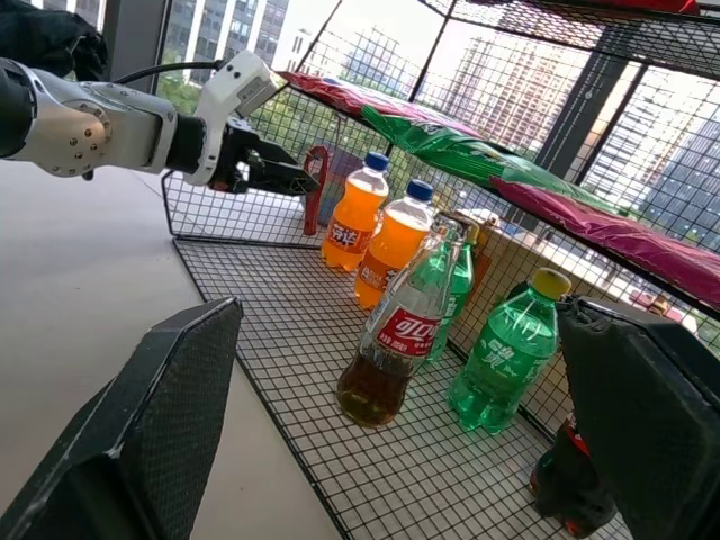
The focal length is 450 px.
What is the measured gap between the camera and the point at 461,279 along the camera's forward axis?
0.416 metres

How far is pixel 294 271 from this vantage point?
21.14 inches

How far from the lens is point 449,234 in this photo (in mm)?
324

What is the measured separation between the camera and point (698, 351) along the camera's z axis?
0.069 metres

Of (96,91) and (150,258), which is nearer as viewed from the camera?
(96,91)

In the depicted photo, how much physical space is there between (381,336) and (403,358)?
0.074 feet

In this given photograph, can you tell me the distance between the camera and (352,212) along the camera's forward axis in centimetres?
54.6

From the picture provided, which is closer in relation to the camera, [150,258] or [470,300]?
[150,258]

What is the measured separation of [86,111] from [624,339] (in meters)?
0.340

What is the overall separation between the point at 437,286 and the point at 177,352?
276 millimetres

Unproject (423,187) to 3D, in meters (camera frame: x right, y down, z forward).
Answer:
(0.070, -0.090, 0.474)

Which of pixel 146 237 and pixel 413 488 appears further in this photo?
pixel 146 237

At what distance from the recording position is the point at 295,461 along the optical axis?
29.9cm

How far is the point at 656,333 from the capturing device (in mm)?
73

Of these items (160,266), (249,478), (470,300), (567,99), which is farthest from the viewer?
(567,99)

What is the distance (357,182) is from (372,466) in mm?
335

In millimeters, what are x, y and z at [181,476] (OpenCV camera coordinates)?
(-28, 33, 71)

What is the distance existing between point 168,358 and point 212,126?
339 millimetres

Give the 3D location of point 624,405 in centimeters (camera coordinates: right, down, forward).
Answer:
(4.5, 2.2, 7.5)

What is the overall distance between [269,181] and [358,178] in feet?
0.514

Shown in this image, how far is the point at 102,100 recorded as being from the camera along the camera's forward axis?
0.312 m

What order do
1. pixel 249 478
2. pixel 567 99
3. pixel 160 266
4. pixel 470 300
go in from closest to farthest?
pixel 249 478, pixel 160 266, pixel 470 300, pixel 567 99

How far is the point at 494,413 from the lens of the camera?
39.2cm
